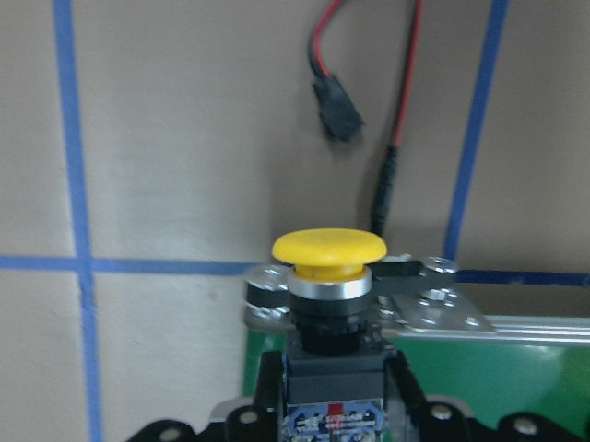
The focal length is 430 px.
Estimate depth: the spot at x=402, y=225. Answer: 282 mm
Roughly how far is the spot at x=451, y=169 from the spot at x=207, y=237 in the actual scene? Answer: 161 mm
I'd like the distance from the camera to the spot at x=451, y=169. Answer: 273 mm
